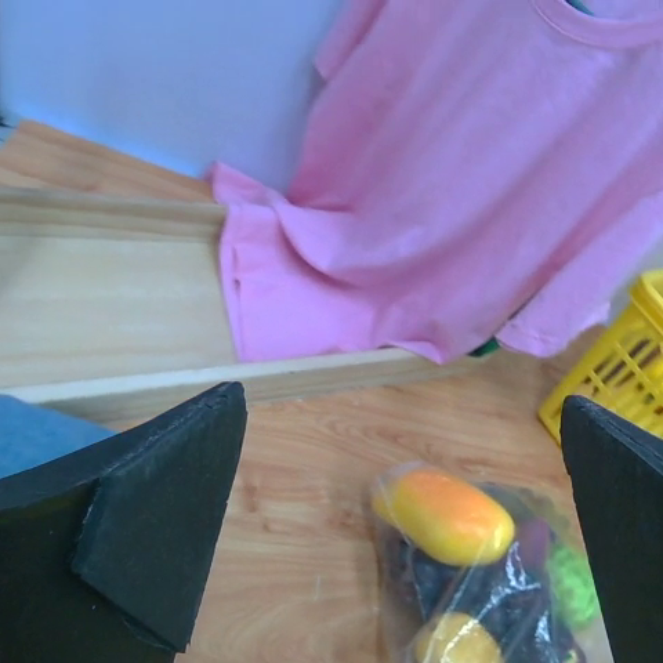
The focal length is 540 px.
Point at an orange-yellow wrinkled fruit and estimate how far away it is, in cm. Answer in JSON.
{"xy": [452, 518], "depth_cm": 42.4}
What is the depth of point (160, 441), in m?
0.102
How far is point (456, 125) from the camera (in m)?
0.540
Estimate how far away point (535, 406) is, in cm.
72.9
